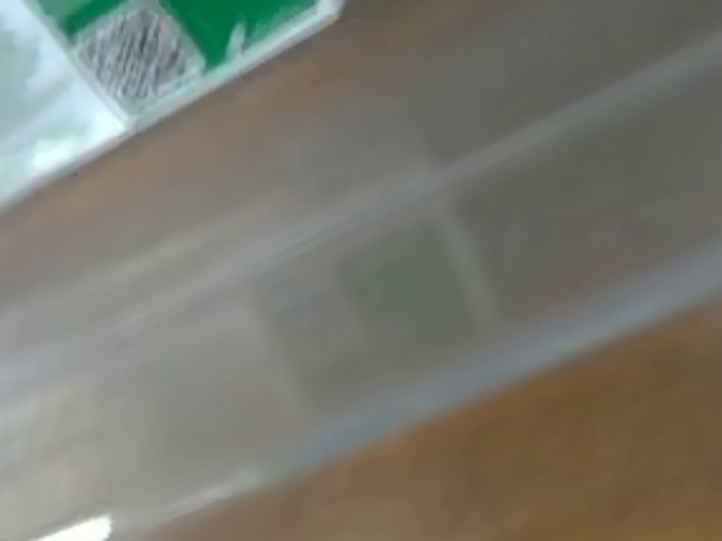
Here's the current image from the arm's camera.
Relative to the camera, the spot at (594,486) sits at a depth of 0.205 metres.
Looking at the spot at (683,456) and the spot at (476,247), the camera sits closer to the spot at (476,247).
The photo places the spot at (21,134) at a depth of 0.162 metres.
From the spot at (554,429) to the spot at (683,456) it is 0.035 metres.
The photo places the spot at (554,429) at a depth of 0.196 metres.
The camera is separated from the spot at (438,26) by 0.151 metres.
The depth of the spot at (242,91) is 0.157 metres.
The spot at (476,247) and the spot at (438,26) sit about 0.047 metres from each other.
